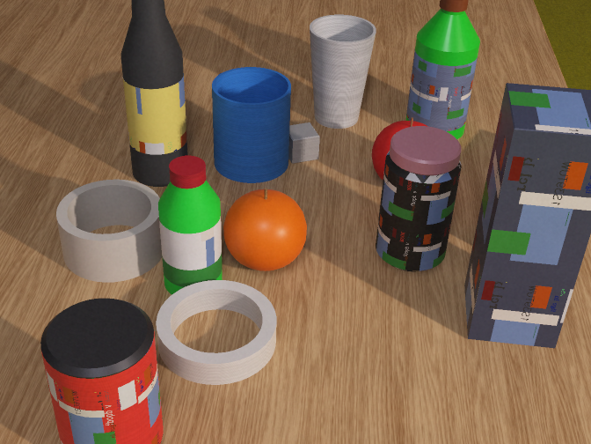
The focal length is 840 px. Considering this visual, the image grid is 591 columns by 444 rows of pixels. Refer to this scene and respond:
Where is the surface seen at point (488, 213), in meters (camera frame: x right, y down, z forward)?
(0.154, -0.007, 0.674)

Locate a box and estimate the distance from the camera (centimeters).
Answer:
(537, 211), 63.4 centimeters

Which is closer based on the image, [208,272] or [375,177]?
[208,272]

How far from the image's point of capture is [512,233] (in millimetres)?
649

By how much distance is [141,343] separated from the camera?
21.72 inches

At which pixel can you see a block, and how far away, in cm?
(303, 143), 91.7 cm

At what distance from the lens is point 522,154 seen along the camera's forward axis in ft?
1.99

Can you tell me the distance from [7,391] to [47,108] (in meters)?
0.45

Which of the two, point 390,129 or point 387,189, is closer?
point 387,189

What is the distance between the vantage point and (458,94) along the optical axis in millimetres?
941

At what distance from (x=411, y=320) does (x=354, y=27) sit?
393 millimetres

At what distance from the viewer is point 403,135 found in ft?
2.45

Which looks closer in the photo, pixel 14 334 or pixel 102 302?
pixel 102 302

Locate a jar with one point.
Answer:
[418, 197]

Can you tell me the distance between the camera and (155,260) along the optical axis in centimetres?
78.0

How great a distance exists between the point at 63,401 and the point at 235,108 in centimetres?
38.4

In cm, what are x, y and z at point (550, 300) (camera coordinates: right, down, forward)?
(20.8, 6.4, 68.4)

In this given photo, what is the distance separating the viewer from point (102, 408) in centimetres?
55.0

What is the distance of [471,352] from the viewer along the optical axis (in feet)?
2.32

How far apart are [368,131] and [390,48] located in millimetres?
229
